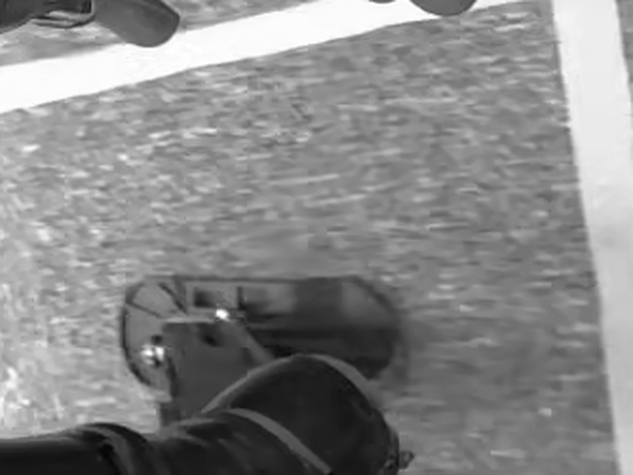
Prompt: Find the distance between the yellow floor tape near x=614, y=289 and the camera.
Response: 21.8cm.

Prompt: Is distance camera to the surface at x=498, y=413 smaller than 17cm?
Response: No.

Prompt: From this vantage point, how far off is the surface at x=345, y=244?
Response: 23.6cm.

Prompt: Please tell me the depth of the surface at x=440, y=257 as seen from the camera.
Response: 22.9cm.

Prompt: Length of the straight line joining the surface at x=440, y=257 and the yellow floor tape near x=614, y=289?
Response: 4.5cm.

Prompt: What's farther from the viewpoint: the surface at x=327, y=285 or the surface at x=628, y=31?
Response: The surface at x=327, y=285.

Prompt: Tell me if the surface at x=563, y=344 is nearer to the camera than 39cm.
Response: Yes.

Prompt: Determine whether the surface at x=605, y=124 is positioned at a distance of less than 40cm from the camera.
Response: Yes.

